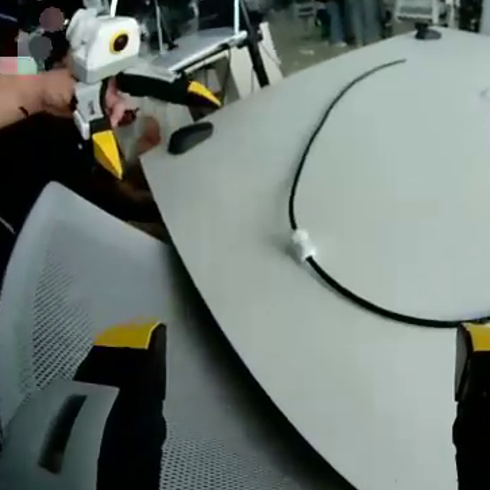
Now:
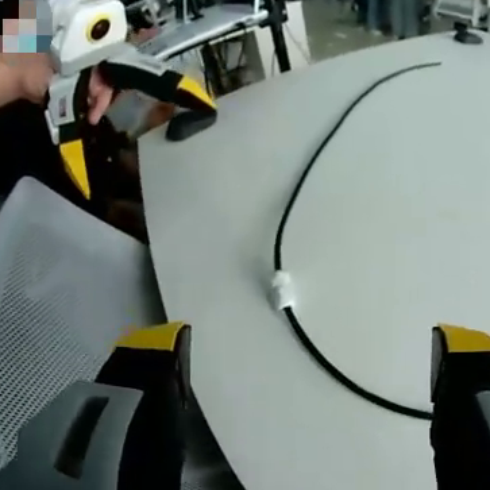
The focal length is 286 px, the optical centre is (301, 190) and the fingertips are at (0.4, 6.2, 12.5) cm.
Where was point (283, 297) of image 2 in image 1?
[305, 249]
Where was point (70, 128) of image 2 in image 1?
[100, 123]
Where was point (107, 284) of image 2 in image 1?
[137, 275]
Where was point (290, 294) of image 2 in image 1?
[310, 246]
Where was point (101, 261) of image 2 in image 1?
[128, 256]
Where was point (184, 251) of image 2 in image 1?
[206, 236]
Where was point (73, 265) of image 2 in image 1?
[104, 259]
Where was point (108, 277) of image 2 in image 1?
[137, 270]
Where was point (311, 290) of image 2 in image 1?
[328, 250]
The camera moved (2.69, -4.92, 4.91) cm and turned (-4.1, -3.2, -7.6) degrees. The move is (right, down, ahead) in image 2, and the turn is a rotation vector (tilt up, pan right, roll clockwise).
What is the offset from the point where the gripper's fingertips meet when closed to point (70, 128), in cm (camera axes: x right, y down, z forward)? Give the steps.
In image 1: (100, 123)
Lens distortion: too large to triangulate
Depth by eye ≈ 18.9 cm
Right of the camera ≈ -20.5 cm
Down from the camera ≈ -5.5 cm
From the fingertips = (right, down, depth) − fingertips = (-20.5, -5.5, 18.9) − (0.4, 6.2, 12.5) = (-20.9, -11.7, 6.4) cm
If I closed now, would that point be between the fingertips? no
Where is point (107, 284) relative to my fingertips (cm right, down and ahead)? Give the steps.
In image 1: (137, 275)
Lens distortion: too large to triangulate
Depth by eye ≈ 24.4 cm
Right of the camera ≈ -20.8 cm
Down from the camera ≈ 10.0 cm
From the fingertips = (right, down, depth) − fingertips = (-20.8, 10.0, 24.4) − (0.4, 6.2, 12.5) = (-21.2, 3.8, 11.9) cm
If I closed now, would that point be between the fingertips? no
